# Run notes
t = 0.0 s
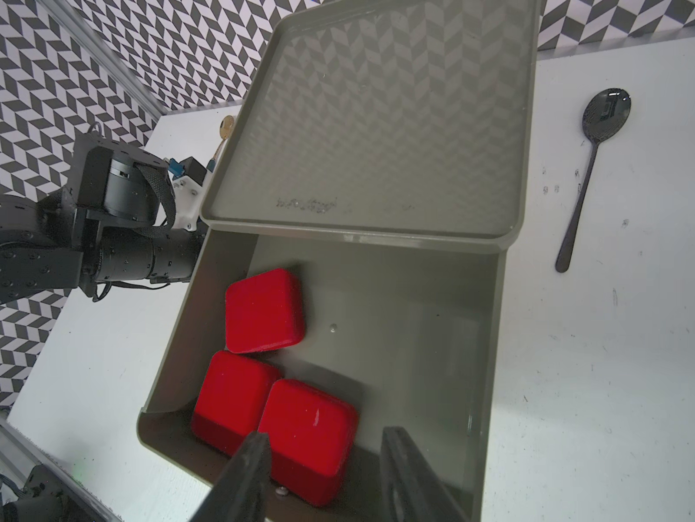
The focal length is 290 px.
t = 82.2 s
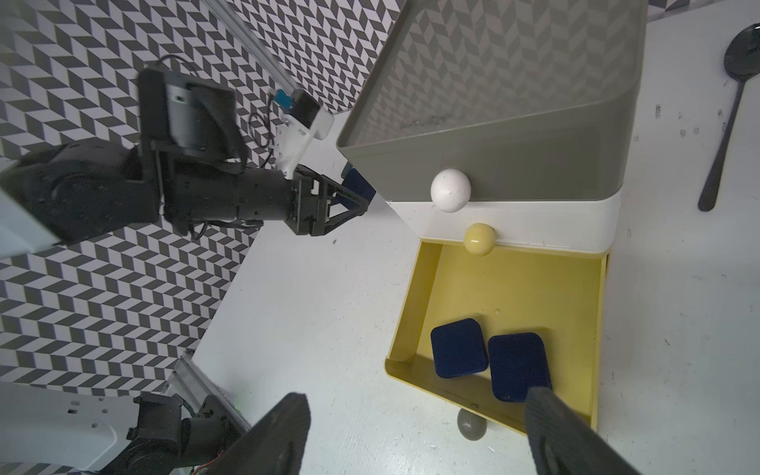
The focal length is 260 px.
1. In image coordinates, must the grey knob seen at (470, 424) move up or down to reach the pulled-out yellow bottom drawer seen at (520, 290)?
up
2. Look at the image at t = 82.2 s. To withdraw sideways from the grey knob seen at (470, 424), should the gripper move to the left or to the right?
left
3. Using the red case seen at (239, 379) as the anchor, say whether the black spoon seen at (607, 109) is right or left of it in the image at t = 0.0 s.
right
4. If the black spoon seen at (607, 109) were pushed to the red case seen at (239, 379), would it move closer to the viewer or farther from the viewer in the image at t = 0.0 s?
closer
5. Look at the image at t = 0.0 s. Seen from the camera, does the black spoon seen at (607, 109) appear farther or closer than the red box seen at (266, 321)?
farther
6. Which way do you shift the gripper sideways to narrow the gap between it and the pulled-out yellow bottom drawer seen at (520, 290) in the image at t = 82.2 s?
right
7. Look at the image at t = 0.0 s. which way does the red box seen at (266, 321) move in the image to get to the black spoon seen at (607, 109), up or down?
up
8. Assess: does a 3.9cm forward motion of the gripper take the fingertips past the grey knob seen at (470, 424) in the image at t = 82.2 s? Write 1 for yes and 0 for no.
0
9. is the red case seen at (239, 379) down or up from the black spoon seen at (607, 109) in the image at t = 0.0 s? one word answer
down
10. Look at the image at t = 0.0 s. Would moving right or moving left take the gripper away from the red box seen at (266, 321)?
right
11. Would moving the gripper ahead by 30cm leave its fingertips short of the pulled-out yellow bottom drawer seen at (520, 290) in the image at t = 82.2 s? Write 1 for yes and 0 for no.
0
